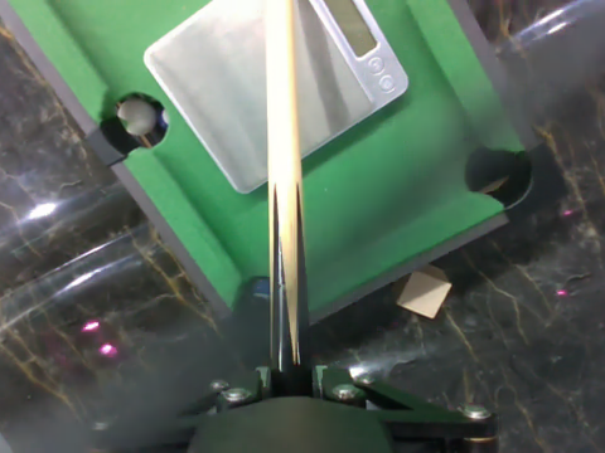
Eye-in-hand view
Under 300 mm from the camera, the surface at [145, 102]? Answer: no
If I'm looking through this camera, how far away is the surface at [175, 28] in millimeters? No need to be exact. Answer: roughly 332 mm
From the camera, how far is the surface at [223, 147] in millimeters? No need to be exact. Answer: roughly 352 mm
